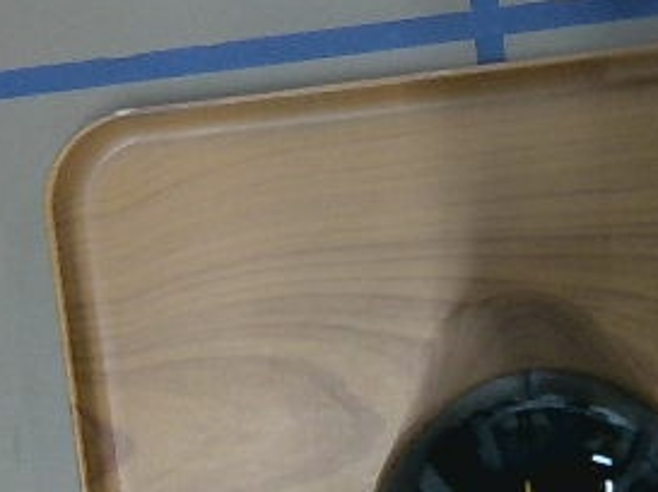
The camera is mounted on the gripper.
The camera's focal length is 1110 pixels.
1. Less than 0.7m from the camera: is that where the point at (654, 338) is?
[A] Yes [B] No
[A]
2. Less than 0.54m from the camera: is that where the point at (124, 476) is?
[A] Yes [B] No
[A]
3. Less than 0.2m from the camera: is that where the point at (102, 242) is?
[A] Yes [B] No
[B]
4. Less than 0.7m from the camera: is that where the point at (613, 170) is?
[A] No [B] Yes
[B]
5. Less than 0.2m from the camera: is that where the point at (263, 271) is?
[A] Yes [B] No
[B]
